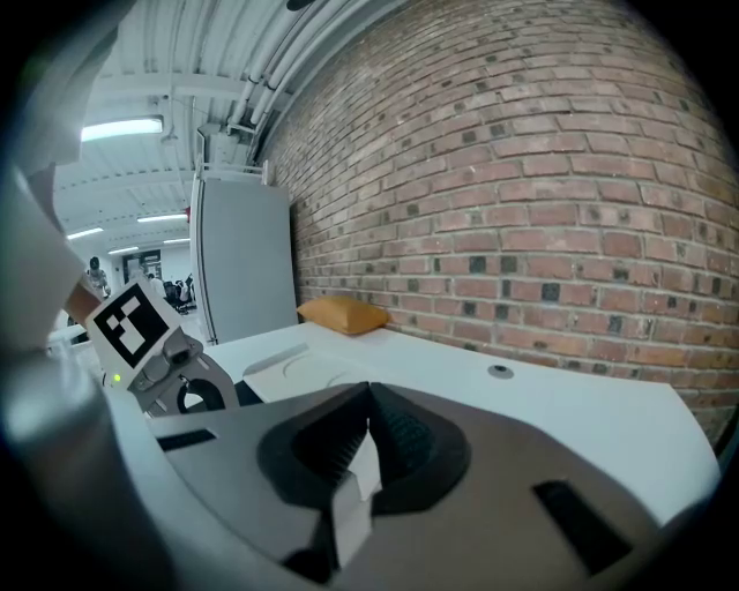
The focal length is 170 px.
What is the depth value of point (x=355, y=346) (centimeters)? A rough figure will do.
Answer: Point (x=355, y=346) sits about 51 centimeters away.
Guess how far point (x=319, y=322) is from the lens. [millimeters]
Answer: Approximately 677 millimeters.
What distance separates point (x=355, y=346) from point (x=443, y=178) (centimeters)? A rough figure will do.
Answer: Just about 56 centimeters.
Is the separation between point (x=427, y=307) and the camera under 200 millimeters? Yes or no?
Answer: No.
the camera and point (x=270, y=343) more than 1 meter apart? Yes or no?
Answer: No.
